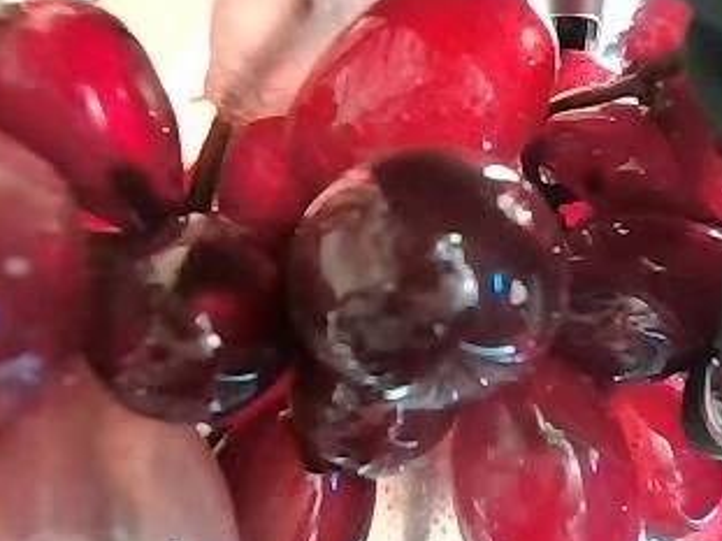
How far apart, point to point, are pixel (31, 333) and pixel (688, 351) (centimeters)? About 7.1 centimeters
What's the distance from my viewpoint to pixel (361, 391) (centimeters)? About 7.6 centimeters
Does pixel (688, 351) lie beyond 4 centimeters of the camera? Yep
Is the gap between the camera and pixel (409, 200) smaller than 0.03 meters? Nope
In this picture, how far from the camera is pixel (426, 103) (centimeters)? About 8.2 centimeters
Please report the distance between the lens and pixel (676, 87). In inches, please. About 3.3 inches
